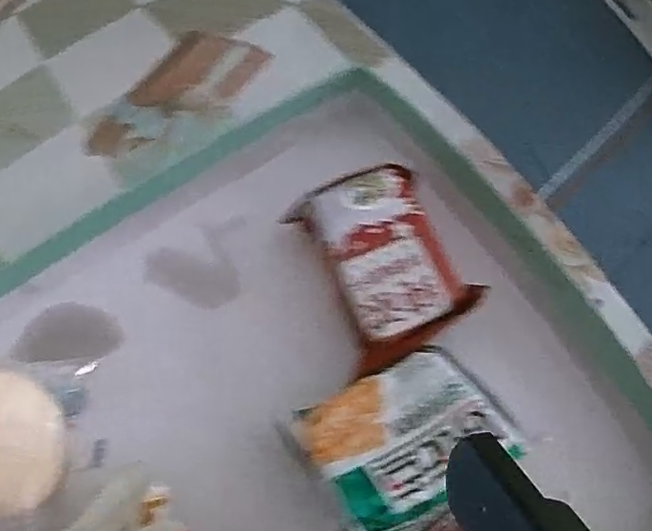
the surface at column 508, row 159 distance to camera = 260 mm
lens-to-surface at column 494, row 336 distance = 224 mm
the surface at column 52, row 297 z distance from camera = 228 mm
